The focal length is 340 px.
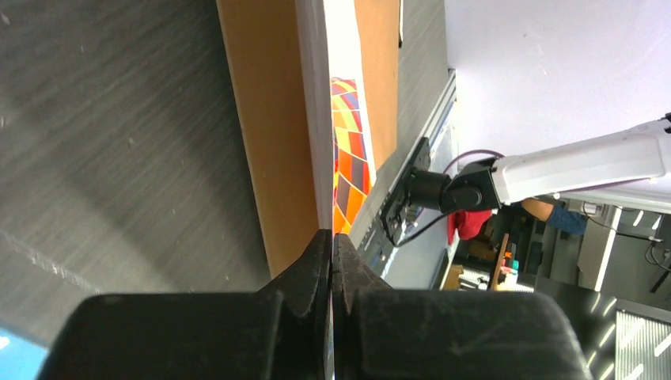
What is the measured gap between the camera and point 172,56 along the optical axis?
204 mm

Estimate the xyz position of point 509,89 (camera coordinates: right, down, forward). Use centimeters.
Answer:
(36.4, -21.4, 71.0)

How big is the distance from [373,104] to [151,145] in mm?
281

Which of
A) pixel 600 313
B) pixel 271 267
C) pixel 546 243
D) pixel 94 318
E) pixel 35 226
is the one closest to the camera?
pixel 94 318

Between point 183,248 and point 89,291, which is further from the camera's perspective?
point 183,248

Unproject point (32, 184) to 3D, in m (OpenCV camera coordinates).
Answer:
(-0.141, -0.003, 0.158)

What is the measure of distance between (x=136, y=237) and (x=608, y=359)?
4.449 m

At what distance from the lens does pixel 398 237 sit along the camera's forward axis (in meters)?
0.571

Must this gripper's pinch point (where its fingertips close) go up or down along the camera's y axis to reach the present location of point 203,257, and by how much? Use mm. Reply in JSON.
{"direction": "down", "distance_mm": 30}

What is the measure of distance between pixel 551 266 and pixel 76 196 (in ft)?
16.116

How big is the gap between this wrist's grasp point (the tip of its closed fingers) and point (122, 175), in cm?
12.8

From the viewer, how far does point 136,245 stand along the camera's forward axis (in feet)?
0.675

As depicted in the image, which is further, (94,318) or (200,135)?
(200,135)

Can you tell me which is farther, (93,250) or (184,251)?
(184,251)

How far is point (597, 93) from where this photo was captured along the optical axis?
63.8cm

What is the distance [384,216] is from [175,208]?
35.0 centimetres

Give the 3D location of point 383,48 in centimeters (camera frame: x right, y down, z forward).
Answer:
(5.8, -17.3, 41.1)

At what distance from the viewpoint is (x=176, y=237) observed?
0.229m

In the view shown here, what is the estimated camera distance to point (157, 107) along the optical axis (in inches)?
7.96

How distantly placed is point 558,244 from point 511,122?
4355mm

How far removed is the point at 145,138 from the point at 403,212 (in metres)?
0.430

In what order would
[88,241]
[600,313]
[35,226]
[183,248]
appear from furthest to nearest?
[600,313], [183,248], [88,241], [35,226]

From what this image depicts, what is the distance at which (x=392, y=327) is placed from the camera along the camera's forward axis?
0.032 m

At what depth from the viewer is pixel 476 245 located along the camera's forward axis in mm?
3877

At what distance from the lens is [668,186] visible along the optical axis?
26.89 inches

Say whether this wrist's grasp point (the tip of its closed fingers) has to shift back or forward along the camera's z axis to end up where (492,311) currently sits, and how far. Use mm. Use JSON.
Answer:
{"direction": "back", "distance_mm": 117}

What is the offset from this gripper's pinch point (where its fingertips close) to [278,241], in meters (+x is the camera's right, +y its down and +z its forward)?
(-0.042, 0.022, 0.123)
